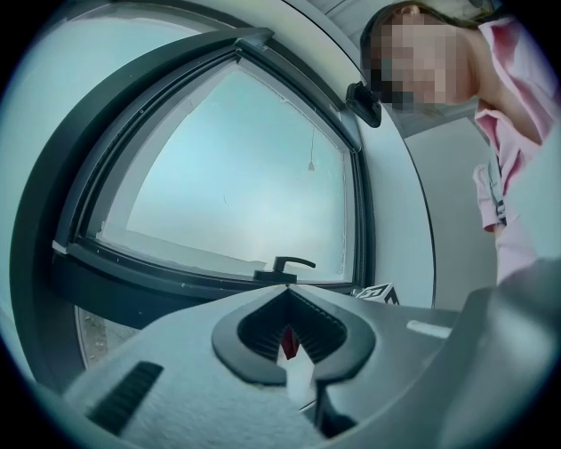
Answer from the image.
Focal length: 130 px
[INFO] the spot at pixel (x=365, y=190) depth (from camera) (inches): 24.2
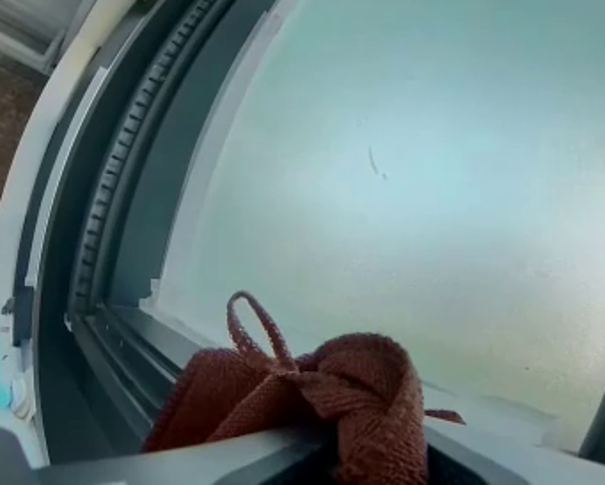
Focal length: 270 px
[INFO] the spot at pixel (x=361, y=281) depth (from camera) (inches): 6.1
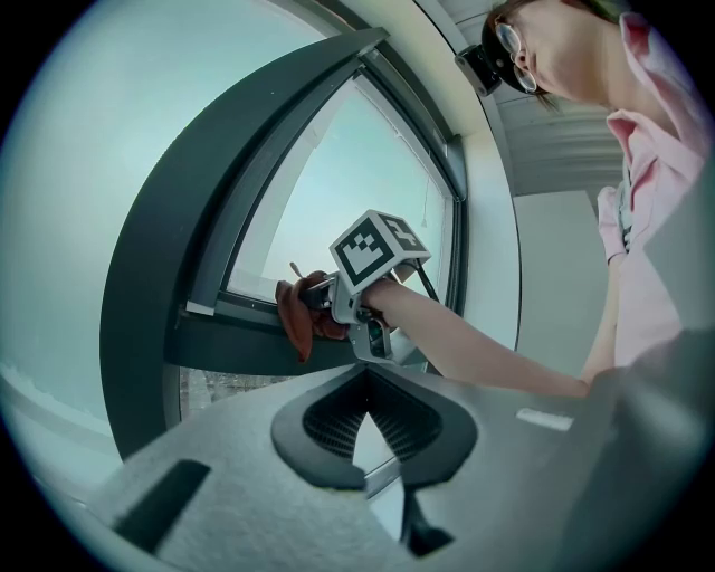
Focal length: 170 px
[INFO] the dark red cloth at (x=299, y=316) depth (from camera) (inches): 8.7
